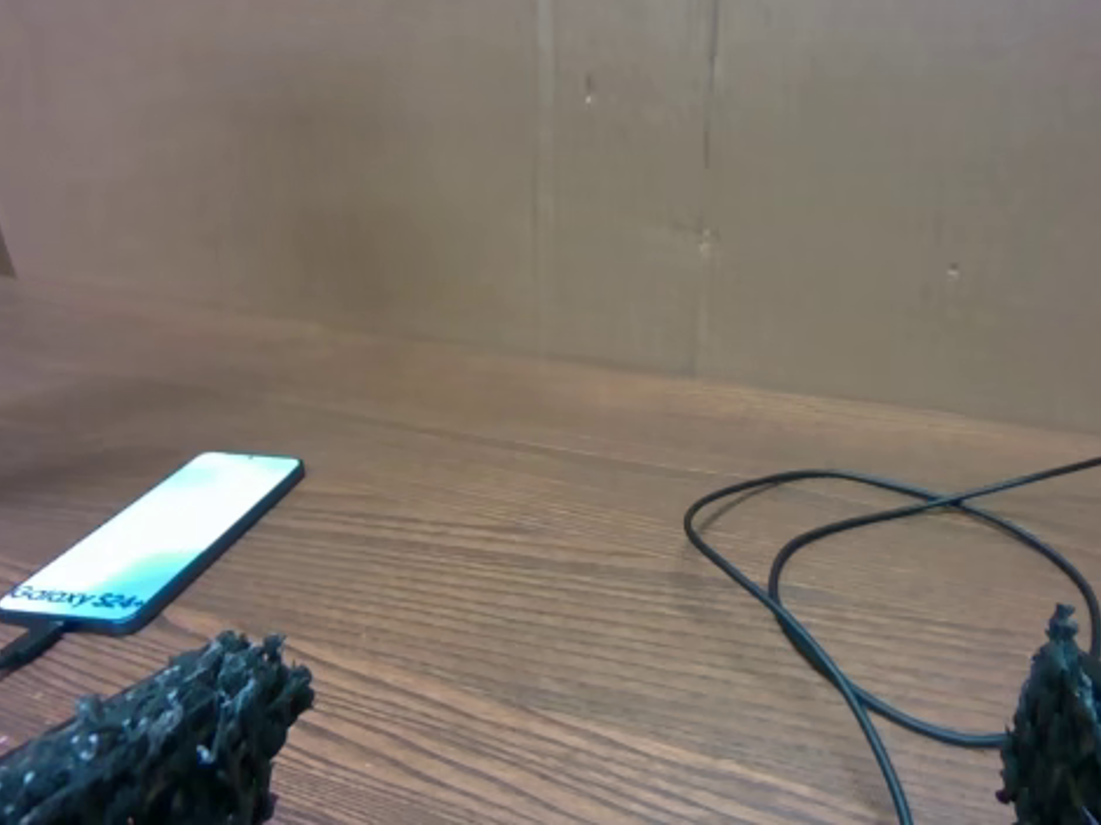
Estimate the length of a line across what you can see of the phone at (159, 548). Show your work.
Physical size ≈ 15.3 cm
Edges: (60, 620), (284, 458)
Size in the image = sqrt((284 - 60)^2 + (620 - 458)^2) = 276 px
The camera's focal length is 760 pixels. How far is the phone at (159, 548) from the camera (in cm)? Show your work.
Distance from the camera = focal length * physical size / size in the image = 760 * 15.3 / 276 = 42.1 cm
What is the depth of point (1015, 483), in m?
0.510
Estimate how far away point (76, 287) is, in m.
0.858
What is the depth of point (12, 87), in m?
0.783
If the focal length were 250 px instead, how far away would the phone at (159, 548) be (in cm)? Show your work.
Distance from the camera = focal length * physical size / size in the image = 250 * 15.3 / 276 = 13.9 cm
